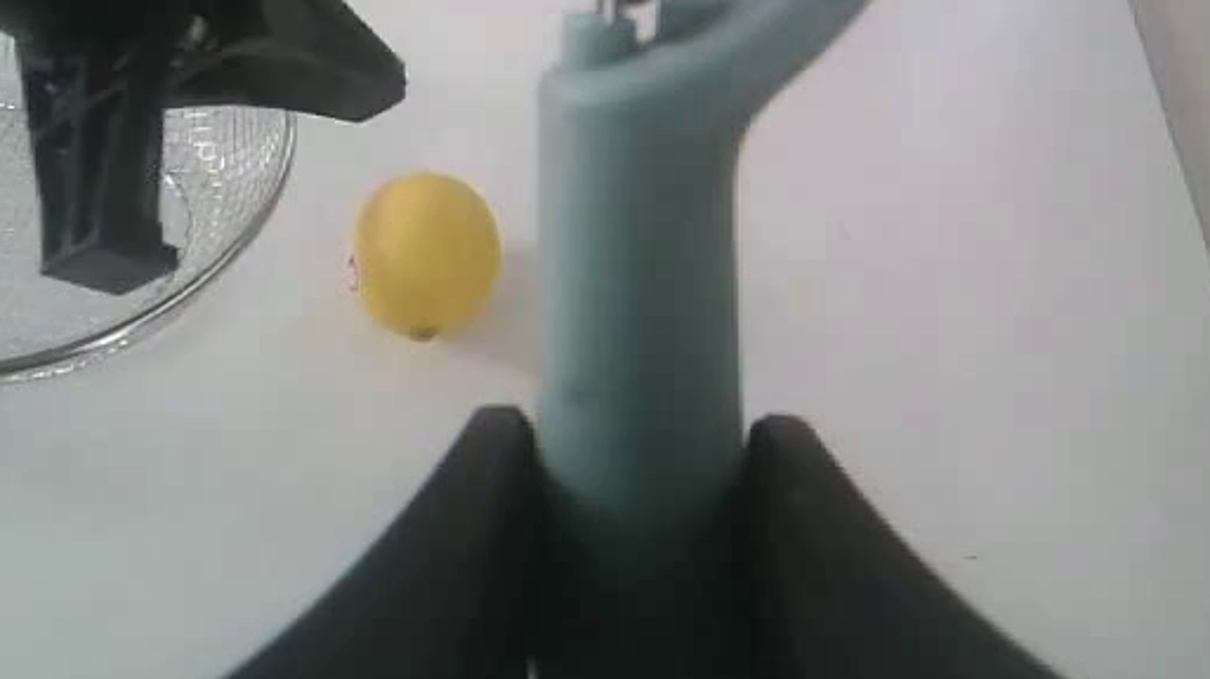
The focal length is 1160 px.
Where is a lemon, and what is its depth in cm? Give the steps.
Pixel: (425, 234)
Edges: (425, 173), (425, 340)
Size in the image = 340 - 173 = 167 px
Real size ≈ 6.4 cm
Depth = focal length · real size / size in the image = 1160 · 6.4 / 167 = 44.5 cm
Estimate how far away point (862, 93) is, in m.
0.577
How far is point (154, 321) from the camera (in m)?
0.451
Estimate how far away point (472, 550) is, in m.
0.088
